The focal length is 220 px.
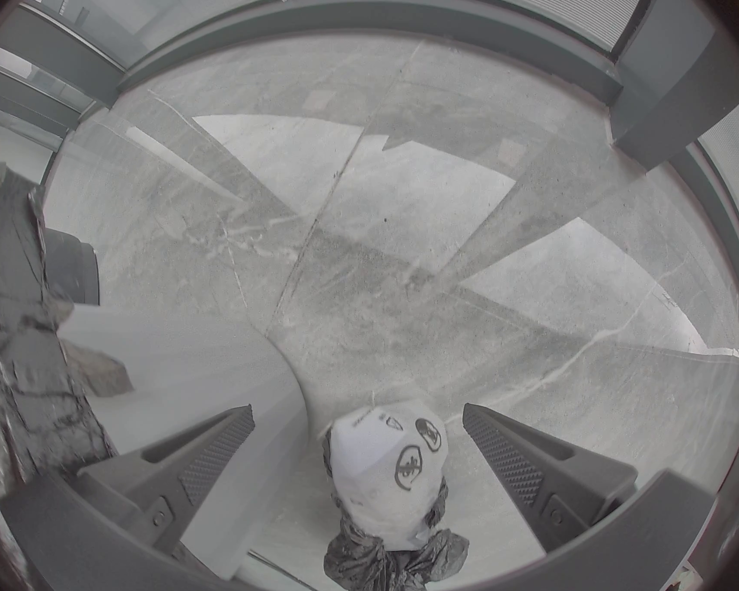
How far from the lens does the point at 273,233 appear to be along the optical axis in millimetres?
200

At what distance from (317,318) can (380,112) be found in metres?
0.218

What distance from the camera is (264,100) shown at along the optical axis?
0.218 metres

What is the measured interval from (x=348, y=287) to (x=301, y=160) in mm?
141

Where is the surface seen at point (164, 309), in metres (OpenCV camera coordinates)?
(-0.254, 0.017, 0.213)

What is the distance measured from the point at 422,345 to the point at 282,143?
0.827 ft

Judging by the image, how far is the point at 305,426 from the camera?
18.3cm

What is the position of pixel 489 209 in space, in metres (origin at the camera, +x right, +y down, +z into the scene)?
(0.105, -0.074, 0.175)

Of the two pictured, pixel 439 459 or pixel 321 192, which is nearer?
pixel 439 459

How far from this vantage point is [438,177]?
18.3 cm

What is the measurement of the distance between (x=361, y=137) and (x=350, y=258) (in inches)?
4.98

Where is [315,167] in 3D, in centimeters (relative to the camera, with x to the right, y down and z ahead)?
(-5.2, -12.6, 20.0)

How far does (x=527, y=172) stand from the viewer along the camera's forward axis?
171 millimetres

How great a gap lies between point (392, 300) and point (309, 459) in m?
0.172

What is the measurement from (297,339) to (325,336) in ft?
0.090

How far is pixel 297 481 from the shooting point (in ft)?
0.593

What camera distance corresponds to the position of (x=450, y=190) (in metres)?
0.181

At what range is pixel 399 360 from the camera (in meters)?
0.178

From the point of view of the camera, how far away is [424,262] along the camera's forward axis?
0.181m

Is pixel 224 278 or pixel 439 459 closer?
pixel 439 459

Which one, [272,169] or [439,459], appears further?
[272,169]
